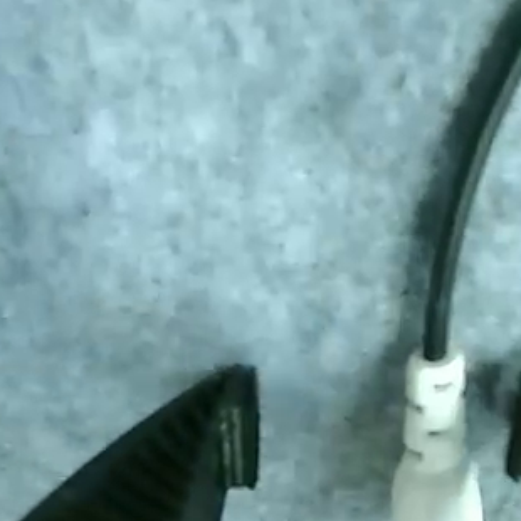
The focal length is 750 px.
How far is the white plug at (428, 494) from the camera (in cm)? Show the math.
Actual span ~ 1.4 cm
Edges: (392, 490), (482, 502)
Span in the image = sqrt((482 - 392)**2 + (502 - 490)**2) = 91 px
Distance from the camera = focal length * actual span / span in the image = 750 * 1.4 / 91 = 11.5 cm
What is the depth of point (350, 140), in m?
0.103
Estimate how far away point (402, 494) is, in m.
0.118
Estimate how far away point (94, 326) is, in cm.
12.3
